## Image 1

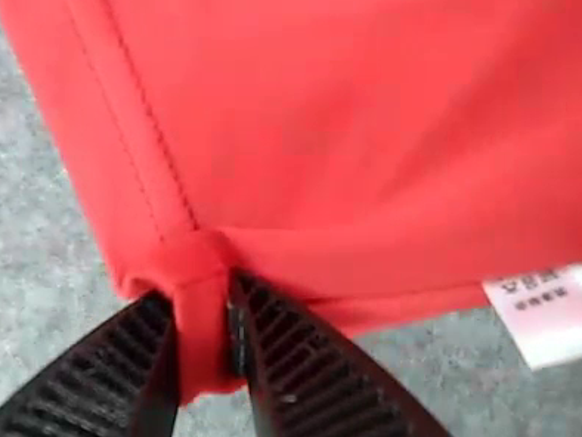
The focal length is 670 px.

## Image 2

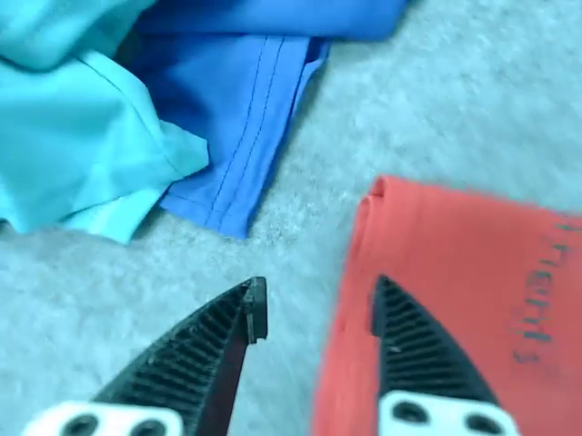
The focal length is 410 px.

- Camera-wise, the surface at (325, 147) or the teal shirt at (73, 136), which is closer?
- The teal shirt at (73, 136).
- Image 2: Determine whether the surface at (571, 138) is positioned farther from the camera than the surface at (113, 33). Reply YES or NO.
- YES.
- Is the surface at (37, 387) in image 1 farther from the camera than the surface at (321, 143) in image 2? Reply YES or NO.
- NO.
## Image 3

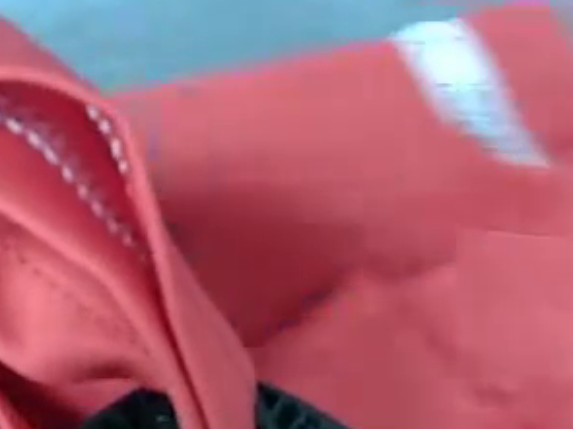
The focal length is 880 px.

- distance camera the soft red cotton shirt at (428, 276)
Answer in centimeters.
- About 20.4 cm.
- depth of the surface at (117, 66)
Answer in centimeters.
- About 21.3 cm.
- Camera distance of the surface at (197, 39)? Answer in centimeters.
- About 21.7 cm.
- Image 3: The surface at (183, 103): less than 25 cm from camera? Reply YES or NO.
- YES.
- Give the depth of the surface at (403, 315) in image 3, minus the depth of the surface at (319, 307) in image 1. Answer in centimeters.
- 7.2 cm.
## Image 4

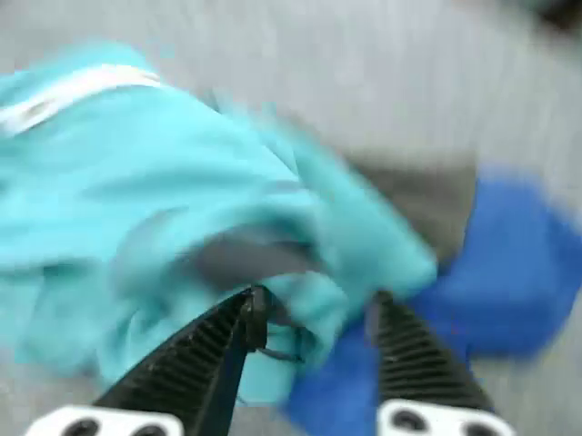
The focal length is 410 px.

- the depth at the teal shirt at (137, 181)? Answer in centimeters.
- About 21.5 cm.
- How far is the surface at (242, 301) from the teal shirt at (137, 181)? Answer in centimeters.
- About 12.2 cm.
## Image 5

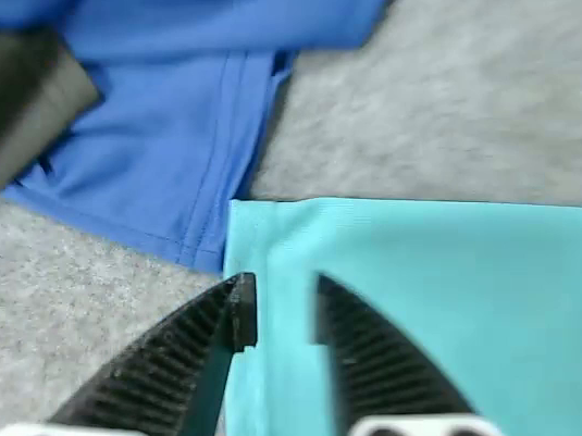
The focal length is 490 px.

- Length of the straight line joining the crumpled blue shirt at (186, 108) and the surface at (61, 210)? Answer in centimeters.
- About 6.6 cm.
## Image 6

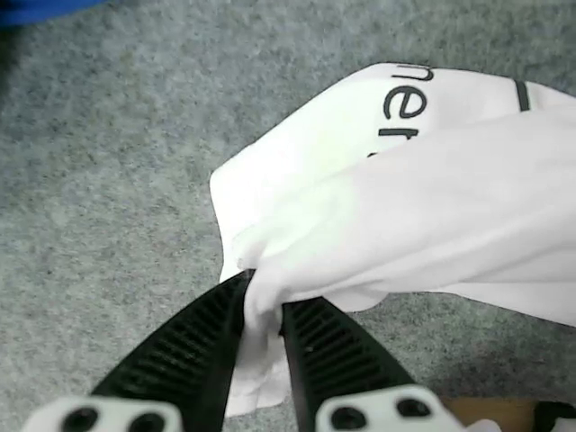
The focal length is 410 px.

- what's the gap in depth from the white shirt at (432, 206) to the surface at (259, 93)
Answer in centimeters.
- About 2.6 cm.
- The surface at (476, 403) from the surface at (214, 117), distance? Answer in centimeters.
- About 15.2 cm.
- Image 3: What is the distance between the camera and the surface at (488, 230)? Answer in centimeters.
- About 20.6 cm.
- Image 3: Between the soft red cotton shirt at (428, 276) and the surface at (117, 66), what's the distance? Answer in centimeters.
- About 8.9 cm.
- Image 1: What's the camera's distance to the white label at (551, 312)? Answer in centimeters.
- About 12.6 cm.
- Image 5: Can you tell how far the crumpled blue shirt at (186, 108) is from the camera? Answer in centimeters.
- About 20.0 cm.
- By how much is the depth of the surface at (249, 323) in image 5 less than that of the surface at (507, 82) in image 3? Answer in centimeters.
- 10.5 cm.
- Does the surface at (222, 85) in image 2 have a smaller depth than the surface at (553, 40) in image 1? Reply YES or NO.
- NO.
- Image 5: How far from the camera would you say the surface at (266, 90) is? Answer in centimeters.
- About 19.9 cm.
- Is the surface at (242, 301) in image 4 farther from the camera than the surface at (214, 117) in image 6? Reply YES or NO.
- NO.
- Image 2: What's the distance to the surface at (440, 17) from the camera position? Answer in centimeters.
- About 19.5 cm.
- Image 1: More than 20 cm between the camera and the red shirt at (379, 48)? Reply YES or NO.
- NO.
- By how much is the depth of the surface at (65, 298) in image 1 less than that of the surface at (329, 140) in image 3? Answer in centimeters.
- 6.0 cm.
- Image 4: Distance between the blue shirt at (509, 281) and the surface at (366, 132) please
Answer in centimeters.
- About 11.8 cm.
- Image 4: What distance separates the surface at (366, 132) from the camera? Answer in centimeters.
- About 26.2 cm.
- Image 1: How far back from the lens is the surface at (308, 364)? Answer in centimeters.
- About 9.9 cm.
